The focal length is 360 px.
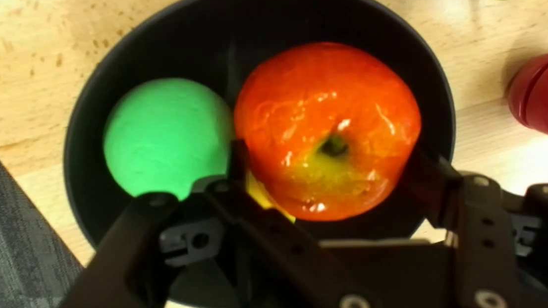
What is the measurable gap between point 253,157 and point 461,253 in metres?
0.09

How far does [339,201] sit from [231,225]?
2.48 inches

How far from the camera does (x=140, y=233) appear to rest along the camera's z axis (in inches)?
3.80

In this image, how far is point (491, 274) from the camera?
7.4cm

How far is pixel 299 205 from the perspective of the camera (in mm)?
148

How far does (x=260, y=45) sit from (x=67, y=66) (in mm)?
96

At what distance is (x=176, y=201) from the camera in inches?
4.54

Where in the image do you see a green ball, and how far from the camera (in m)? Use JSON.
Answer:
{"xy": [167, 134], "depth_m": 0.143}

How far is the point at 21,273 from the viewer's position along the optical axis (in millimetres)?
1336

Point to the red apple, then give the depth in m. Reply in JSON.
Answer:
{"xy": [325, 97], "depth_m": 0.136}

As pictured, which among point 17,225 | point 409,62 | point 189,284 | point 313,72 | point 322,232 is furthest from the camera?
point 17,225

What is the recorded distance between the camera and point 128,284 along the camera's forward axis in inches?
3.16

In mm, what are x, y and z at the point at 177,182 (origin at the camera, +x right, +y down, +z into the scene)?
(-39, 11, 146)

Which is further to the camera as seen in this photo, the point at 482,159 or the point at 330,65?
the point at 482,159

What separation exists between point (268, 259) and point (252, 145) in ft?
0.23

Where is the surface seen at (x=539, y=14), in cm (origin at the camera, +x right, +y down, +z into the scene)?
(15.0, -7.9, 20.4)

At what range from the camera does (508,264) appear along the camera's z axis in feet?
0.26

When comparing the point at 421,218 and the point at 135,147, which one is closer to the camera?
the point at 135,147

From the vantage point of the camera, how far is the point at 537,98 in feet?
0.66
